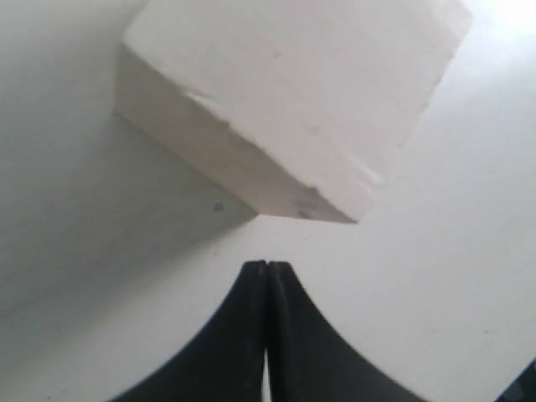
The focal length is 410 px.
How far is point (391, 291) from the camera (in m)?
0.217
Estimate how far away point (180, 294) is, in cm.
17.7
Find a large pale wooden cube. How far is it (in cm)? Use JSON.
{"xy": [291, 100], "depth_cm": 11.0}
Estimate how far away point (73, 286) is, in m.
0.161
